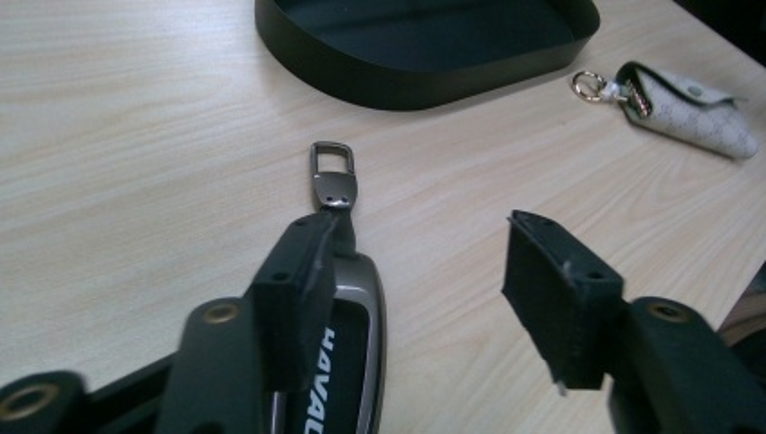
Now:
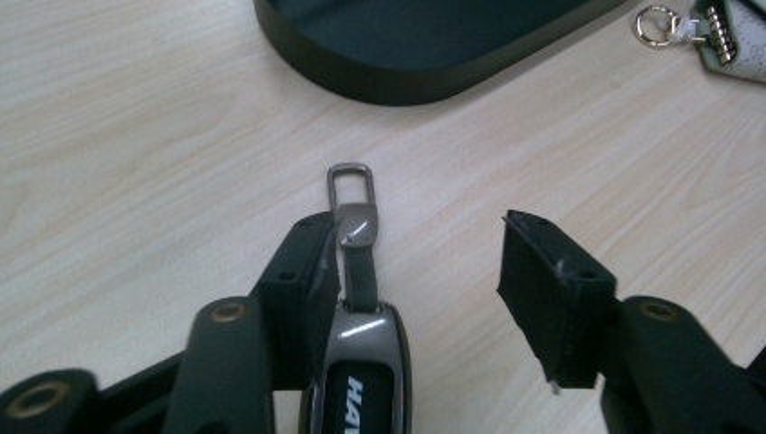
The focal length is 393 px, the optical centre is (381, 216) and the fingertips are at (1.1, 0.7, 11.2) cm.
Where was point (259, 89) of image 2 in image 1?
[252, 77]
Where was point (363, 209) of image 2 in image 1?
[342, 177]
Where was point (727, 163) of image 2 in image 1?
[656, 191]
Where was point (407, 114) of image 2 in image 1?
[385, 116]
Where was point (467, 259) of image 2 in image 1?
[438, 237]
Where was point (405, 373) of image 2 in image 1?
[381, 322]
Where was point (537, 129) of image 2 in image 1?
[499, 143]
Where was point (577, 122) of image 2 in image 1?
[532, 143]
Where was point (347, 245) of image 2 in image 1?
[329, 204]
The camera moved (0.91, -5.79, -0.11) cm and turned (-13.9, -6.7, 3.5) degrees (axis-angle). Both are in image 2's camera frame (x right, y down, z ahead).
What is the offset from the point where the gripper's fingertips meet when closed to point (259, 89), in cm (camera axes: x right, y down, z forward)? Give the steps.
Same point in image 1: (252, 77)
Lens distortion: small
Corrected for the turn = (252, 77) rotated by (13.9, 6.7, -3.5) degrees = (277, -28)
Parallax in y = -28 - 89 = -117 px
Pixels from centre = -28 - 216 = -244 px
Depth = (focal length × move down - pixels from centre × move ahead) / parallax = (393 × (-5.79) - (-244) × (-0.11)) / (-117) = (-2275.47 - 26.84) / (-117) = -2302.31 / (-117) = 19.7 cm
Right of the camera = (x - centre x) × depth / focal length = (259 - 381) × 19.7 / 393 = -6.1 cm
Down from the camera = (y - centre y) × depth / focal length = (89 - 216) × 19.7 / 393 = -6.4 cm
Offset = (right, down, depth) - fingertips = (-6.1, -6.4, 19.7) - (1.1, 0.7, 11.2) = (-7.2, -7.1, 8.5) cm
Is that point where the fingertips would close? no
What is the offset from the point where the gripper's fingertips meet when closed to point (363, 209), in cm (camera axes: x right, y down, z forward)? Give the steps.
Same point in image 1: (342, 177)
Lens distortion: small
Corrected for the turn = (342, 177) rotated by (13.9, 6.7, -3.5) degrees = (382, 78)
Parallax in y = 78 - 209 = -131 px
Pixels from centre = 78 - 216 = -138 px
Depth = (focal length × move down - pixels from centre × move ahead) / parallax = (393 × (-5.79) - (-138) × (-0.11)) / (-131) = (-2275.47 - 15.18) / (-131) = -2290.65 / (-131) = 17.5 cm
Right of the camera = (x - centre x) × depth / focal length = (363 - 381) × 17.5 / 393 = -0.8 cm
Down from the camera = (y - centre y) × depth / focal length = (209 - 216) × 17.5 / 393 = -0.3 cm
Offset = (right, down, depth) - fingertips = (-0.8, -0.3, 17.5) - (1.1, 0.7, 11.2) = (-1.9, -1.0, 6.3) cm
Is that point where the fingertips would close? no
